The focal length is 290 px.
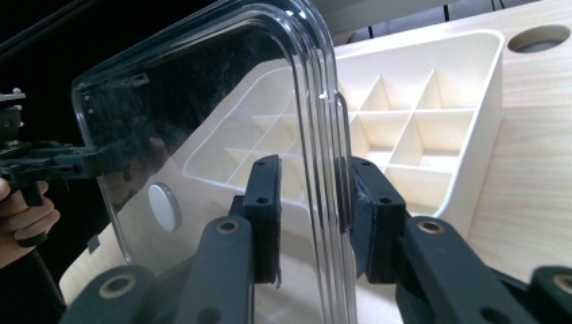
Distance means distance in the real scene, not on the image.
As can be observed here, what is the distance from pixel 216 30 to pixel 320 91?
2.72 inches

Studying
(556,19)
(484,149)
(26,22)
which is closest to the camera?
(484,149)

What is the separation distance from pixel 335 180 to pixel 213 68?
10.2 centimetres

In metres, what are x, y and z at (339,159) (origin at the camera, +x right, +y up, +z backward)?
(0.017, 0.001, -0.091)

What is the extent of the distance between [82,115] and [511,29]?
47.5 centimetres

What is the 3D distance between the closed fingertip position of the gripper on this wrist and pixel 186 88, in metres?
0.110

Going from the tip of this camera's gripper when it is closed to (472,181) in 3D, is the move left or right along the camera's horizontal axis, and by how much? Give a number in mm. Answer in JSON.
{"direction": "right", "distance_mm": 117}

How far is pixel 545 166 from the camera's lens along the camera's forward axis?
21.7 centimetres

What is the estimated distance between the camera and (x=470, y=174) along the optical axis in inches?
7.30

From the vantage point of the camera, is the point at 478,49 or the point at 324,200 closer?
the point at 324,200

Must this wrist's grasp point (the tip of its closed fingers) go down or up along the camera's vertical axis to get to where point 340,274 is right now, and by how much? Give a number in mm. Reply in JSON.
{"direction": "down", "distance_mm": 30}

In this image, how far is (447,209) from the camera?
15.5 cm

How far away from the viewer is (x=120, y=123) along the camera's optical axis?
24.0 cm

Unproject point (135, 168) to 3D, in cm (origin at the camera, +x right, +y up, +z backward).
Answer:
(-12.9, -0.6, -25.1)

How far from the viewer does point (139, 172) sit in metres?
0.250

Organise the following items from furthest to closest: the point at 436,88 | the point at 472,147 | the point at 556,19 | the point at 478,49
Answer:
1. the point at 556,19
2. the point at 436,88
3. the point at 478,49
4. the point at 472,147

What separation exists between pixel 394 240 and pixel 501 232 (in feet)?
0.587

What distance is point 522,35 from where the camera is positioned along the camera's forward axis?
1.086 ft

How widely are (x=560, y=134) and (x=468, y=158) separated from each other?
11.7cm

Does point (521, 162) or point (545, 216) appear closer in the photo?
point (545, 216)

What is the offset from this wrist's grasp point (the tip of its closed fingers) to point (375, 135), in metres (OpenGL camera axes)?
(0.083, 0.033, -0.188)

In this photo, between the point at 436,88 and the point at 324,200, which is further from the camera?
the point at 436,88

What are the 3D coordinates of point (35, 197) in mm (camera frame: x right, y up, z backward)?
(-244, -35, -285)

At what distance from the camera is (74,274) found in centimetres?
48.4

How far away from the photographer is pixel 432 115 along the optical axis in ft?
0.804

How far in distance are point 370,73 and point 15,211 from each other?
15.72 inches

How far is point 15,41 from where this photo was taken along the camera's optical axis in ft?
3.231
